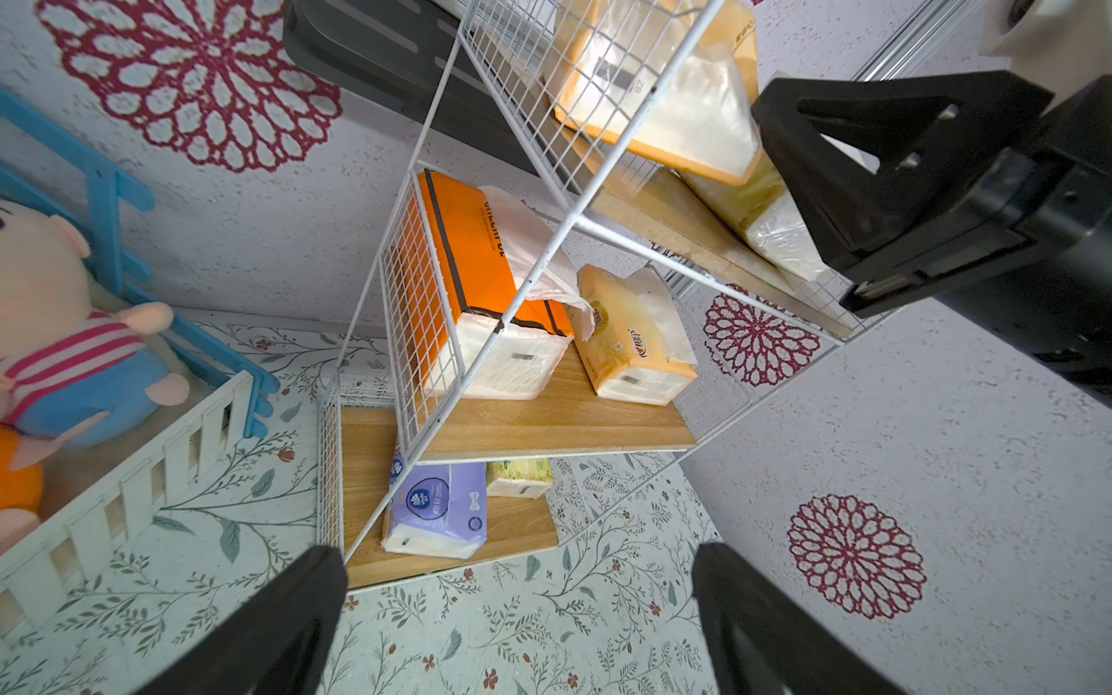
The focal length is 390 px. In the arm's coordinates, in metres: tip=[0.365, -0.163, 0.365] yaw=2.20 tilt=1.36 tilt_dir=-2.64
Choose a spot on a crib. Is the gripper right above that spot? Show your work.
Crib: at (79, 539)
Spot straight below the gripper: below the picture
Gap right in the picture ≈ -0.171 m
Gap up in the picture ≈ 0.075 m
Picture right, in the arm's axes = (cos(yaw), sin(yaw)) = (cos(2.20), sin(2.20)) = (-0.589, 0.808)
Picture up, in the arm's axes = (-sin(yaw), cos(yaw)) = (-0.808, -0.589)
Move = gap right * picture right + gap up * picture up = -0.171 * (-0.589, 0.808) + 0.075 * (-0.808, -0.589) = (0.040, -0.182) m
New position = tip + move = (0.365, -0.163) + (0.040, -0.182) = (0.405, -0.345) m
Length of the move = sqrt(0.040^2 + (-0.182)^2) = 0.186 m
Lined up (within 0.02 m)? 0.186 >= 0.02, so no
